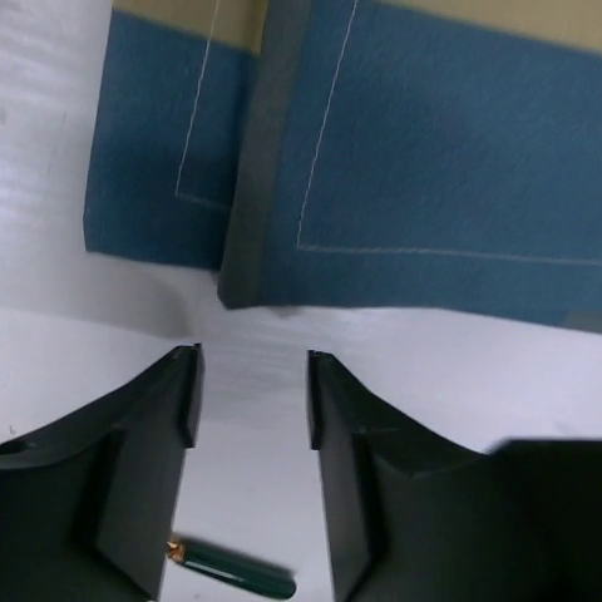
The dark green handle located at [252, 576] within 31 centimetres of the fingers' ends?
Yes.
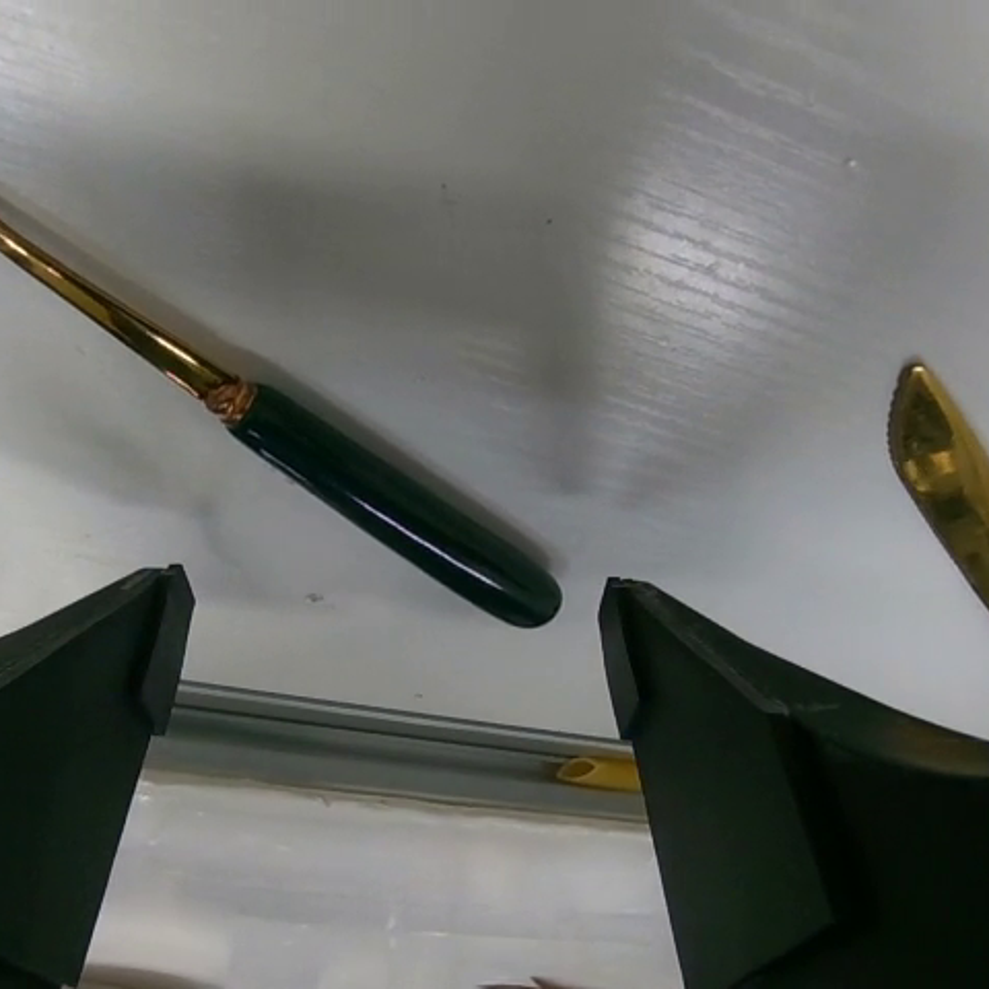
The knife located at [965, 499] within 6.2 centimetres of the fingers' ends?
No.
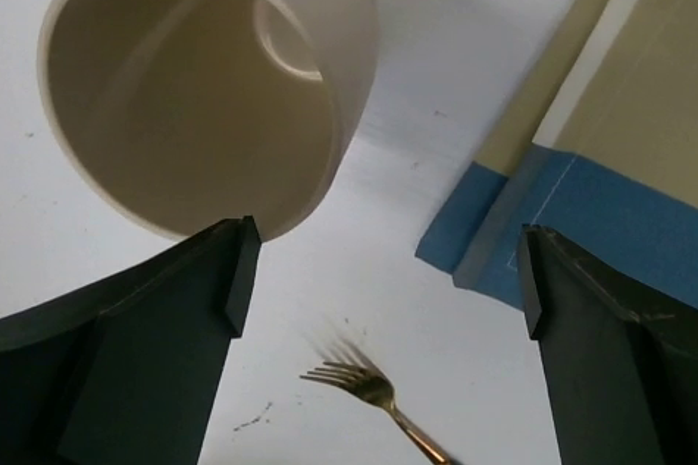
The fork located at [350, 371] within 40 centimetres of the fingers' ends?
Yes.
